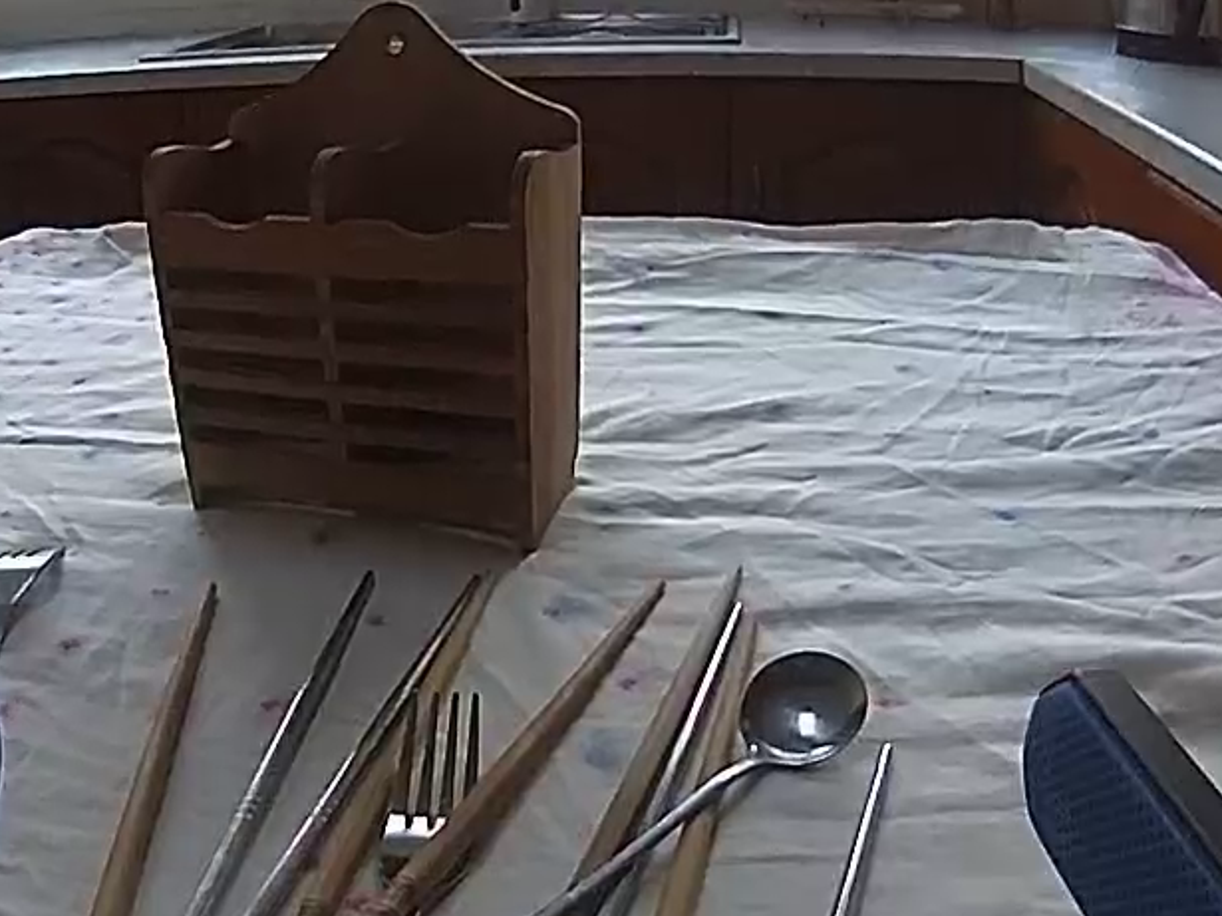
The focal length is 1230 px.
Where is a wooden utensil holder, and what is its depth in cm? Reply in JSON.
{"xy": [366, 273], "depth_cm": 41.5}
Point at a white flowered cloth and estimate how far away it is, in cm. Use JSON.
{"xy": [984, 461], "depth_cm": 46.5}
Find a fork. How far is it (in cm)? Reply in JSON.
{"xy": [444, 740], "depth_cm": 32.2}
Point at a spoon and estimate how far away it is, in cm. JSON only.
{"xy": [807, 704], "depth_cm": 30.7}
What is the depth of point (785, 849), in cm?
27.4
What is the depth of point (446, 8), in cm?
205.9
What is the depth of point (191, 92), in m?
1.543
